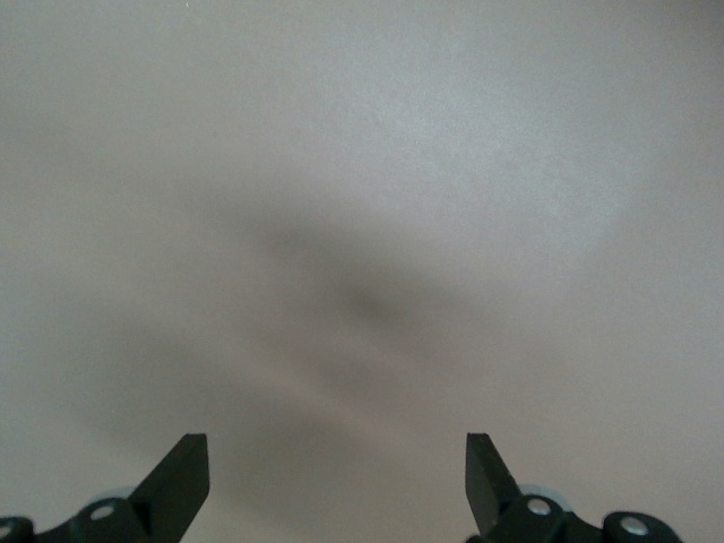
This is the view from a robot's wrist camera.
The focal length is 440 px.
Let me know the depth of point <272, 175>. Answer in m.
Around 0.366 m.
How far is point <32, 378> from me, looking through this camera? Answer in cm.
Its depth is about 42.0 cm.
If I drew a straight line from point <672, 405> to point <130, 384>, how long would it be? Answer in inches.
About 19.4 in, straight-line.
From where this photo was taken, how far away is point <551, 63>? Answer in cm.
Around 33.4 cm.
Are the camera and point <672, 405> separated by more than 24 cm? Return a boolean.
True
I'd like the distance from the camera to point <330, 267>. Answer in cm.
Point <330, 267> sits about 37.8 cm away.
